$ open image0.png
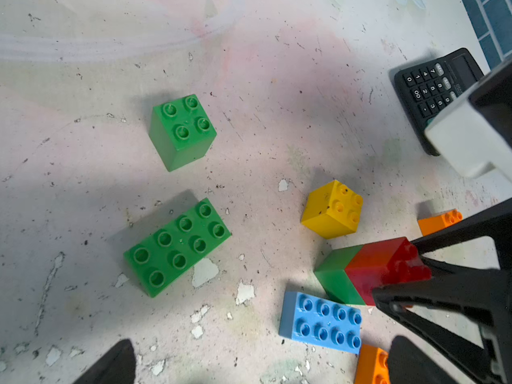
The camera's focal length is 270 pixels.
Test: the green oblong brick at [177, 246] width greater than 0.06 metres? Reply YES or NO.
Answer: NO.
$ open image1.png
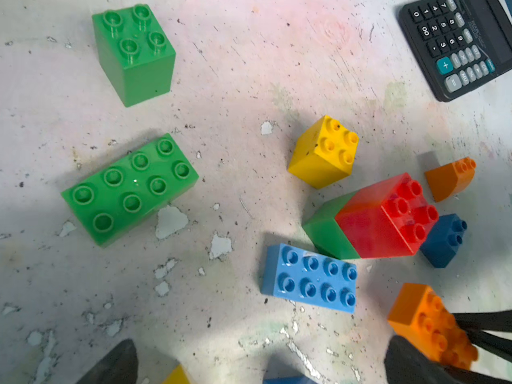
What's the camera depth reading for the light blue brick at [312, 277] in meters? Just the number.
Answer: 0.179
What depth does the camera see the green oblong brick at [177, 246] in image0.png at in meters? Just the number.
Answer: 0.177
